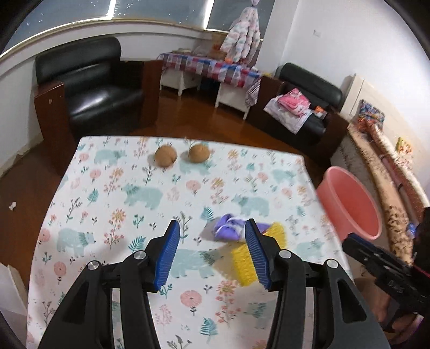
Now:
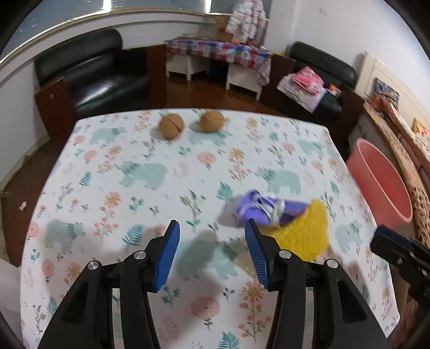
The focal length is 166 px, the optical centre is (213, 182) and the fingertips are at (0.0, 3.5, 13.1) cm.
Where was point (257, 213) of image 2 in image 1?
[229, 231]
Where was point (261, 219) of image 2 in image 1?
[232, 235]
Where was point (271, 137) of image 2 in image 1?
[248, 168]
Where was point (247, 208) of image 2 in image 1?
[222, 227]
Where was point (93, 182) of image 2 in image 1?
[100, 198]
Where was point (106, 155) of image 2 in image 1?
[110, 176]
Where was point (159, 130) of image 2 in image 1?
[155, 158]
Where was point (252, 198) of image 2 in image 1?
[227, 220]
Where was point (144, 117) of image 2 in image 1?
[142, 143]
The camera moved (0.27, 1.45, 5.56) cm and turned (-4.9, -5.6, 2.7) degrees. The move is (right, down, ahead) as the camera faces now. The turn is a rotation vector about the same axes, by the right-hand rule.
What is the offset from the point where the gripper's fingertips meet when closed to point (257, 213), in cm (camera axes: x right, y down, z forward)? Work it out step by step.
Same point in image 1: (229, 231)
Lens distortion: small
Without the rotation = (229, 231) rotated by (4.9, 5.6, -2.7) degrees = (247, 215)
Parallax in x = 247 - 257 = -10 px
Pixels from centre = 247 - 213 = 34 px
Depth = (focal length × move right - pixels from centre × move ahead) / parallax = (166 × 0.27 - 34 × 5.56) / (-10) = (44.82 - 189.04) / (-10) = -144.22 / (-10) = 14.4 cm
Right of the camera = (x - centre x) × depth / focal length = (257 - 213) × 14.4 / 166 = 3.8 cm
Down from the camera = (y - centre y) × depth / focal length = (213 - 182) × 14.4 / 166 = 2.7 cm
Offset = (right, down, depth) - fingertips = (3.8, 2.7, 14.4) - (0.0, 3.5, 13.1) = (3.8, -0.8, 1.3) cm
Between the fingers? maybe
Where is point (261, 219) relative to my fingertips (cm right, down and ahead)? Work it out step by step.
Same point in image 1: (232, 235)
Lens distortion: small
Without the rotation = (232, 235) rotated by (4.9, 5.6, -2.7) degrees = (250, 219)
Parallax in x = 250 - 261 = -11 px
Pixels from centre = 250 - 213 = 37 px
Depth = (focal length × move right - pixels from centre × move ahead) / parallax = (166 × 0.27 - 37 × 5.56) / (-11) = (44.82 - 205.72) / (-11) = -160.9 / (-11) = 14.6 cm
Right of the camera ≈ 4.3 cm
Down from the camera ≈ 3.4 cm
Offset = (right, down, depth) - fingertips = (4.3, 3.4, 14.6) - (0.0, 3.5, 13.1) = (4.3, -0.1, 1.5) cm
Between the fingers? maybe
